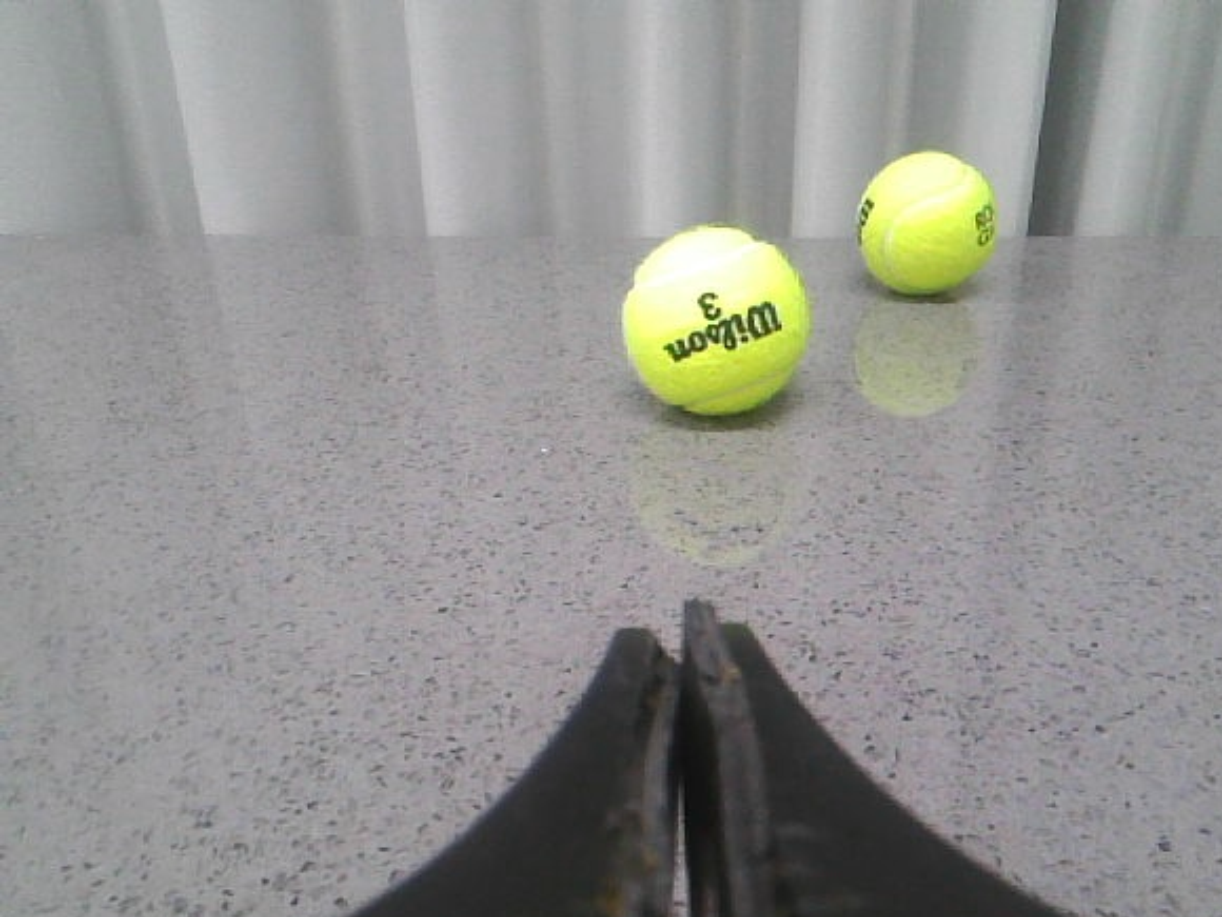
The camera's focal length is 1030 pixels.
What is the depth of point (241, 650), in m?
0.255
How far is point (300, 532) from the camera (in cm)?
30.8
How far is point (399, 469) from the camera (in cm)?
34.5
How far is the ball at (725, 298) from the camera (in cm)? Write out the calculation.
Actual size ≈ 6.4 cm
Edge pixels: (676, 404), (754, 238)
Size in pixels = √((754 − 676)² + (404 − 238)²) = 183 px
Distance from the camera = focal length × actual size / size in pixels = 1030 × 6.4 / 183 = 36.0 cm
